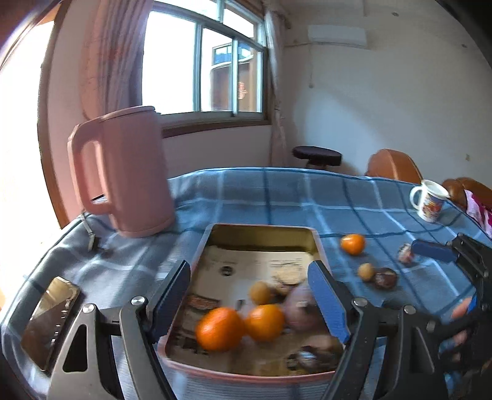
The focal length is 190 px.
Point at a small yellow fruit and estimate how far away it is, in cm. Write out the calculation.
Position in the image: (260, 293)
Edge pixels: (249, 295), (271, 291)
Span in the image = sqrt((271 - 249)^2 + (295 - 291)^2) = 22 px
True span: about 2.4 cm
Depth = focal length * true span / span in the image = 190 * 2.4 / 22 = 20.7 cm
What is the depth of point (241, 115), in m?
1.846
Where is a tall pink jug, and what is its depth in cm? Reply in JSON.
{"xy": [139, 204], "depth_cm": 28.9}
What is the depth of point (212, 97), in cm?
145.3
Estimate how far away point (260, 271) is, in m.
0.246
